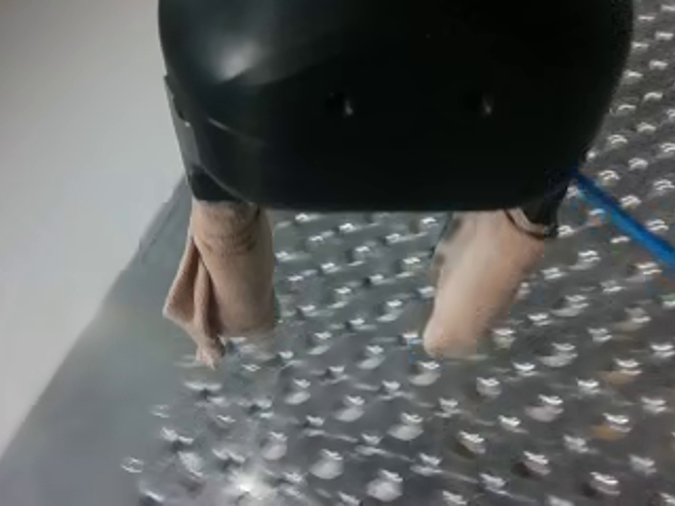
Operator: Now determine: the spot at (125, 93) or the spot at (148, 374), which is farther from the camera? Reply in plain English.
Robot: Checking the spot at (125, 93) against the spot at (148, 374), the farther from the camera turns out to be the spot at (125, 93).
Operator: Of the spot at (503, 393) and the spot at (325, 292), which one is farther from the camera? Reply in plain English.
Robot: Looking at the spot at (325, 292) and the spot at (503, 393), the one further back is the spot at (325, 292).
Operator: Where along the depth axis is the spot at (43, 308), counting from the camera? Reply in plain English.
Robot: The spot at (43, 308) sits 25.9 cm from the camera.
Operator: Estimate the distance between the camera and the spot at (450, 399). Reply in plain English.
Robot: The spot at (450, 399) appears at a camera distance of 21.4 cm.
